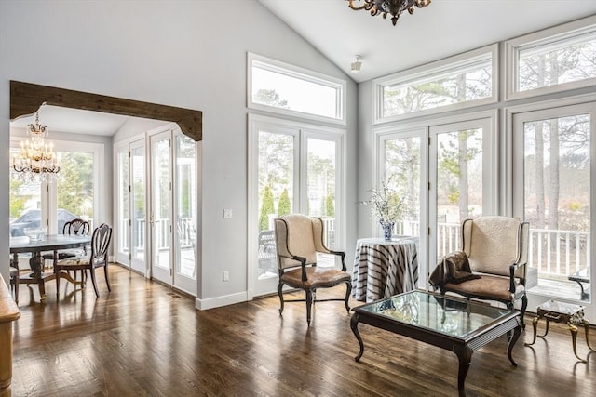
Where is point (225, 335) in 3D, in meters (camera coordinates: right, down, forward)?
(-0.70, 1.32, 3.70)

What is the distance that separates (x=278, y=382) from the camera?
9.02 feet

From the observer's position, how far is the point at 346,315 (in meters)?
4.28

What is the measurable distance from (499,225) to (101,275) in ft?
19.9

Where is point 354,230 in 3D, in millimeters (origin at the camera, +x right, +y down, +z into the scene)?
(905, 509, 6145)

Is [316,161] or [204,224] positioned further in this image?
[316,161]

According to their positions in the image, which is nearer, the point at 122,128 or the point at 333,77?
the point at 333,77

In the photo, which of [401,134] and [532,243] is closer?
[532,243]

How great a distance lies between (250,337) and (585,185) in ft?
12.3

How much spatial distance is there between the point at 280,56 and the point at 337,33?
2.69 feet

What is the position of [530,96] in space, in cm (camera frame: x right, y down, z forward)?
(260, -115, 428)

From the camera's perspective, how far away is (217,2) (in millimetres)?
4637

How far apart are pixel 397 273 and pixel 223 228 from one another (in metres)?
2.14

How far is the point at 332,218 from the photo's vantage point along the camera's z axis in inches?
233

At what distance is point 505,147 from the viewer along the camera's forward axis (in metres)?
4.50

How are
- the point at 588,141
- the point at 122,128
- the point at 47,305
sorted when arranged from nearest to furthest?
the point at 588,141 → the point at 47,305 → the point at 122,128

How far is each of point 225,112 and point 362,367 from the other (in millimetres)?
3257

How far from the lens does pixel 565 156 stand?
162 inches

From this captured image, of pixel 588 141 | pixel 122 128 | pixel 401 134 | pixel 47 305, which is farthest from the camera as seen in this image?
pixel 122 128

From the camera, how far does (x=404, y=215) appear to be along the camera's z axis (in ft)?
18.0

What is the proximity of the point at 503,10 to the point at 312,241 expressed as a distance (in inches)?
132

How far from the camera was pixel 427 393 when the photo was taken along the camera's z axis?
2.57m

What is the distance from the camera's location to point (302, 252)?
469cm
